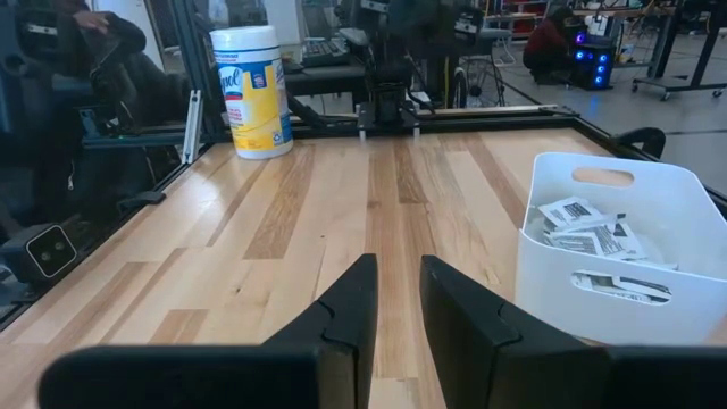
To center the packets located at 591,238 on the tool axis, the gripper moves 20.6 centimetres right and 10.0 centimetres down.
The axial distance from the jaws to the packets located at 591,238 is 22.8 centimetres.
